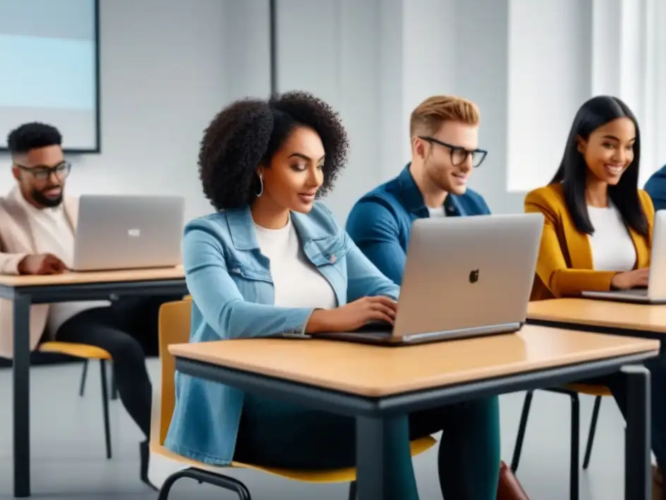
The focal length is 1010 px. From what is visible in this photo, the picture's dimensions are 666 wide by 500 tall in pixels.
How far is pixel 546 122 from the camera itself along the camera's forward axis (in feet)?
16.2

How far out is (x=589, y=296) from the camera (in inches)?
103

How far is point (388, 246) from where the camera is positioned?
107 inches

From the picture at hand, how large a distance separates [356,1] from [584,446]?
293 cm

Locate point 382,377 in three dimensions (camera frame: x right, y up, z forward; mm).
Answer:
(71, -182, 1445)

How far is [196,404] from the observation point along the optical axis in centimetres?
188

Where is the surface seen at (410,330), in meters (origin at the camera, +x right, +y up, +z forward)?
(0.13, -0.14, 1.73)

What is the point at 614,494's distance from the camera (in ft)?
9.76

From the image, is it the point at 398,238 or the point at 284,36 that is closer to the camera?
the point at 398,238

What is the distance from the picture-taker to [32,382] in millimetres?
4958

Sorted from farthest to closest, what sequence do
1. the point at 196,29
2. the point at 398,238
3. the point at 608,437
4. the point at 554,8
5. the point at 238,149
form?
the point at 196,29 → the point at 554,8 → the point at 608,437 → the point at 398,238 → the point at 238,149

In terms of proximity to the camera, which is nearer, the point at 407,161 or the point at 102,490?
the point at 102,490

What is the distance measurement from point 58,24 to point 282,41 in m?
1.20

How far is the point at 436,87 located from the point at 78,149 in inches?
76.5

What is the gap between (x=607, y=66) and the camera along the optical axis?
184 inches

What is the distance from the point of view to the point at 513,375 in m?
1.57

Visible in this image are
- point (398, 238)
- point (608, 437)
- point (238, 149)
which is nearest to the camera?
point (238, 149)

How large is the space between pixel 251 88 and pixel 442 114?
10.2 ft

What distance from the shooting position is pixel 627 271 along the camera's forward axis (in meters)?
2.67

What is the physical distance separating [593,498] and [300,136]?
1491 millimetres

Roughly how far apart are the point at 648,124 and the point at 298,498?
2.64m

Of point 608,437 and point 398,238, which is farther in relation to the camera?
point 608,437

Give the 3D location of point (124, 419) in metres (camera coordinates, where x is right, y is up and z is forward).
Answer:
(-0.84, -0.69, 4.09)
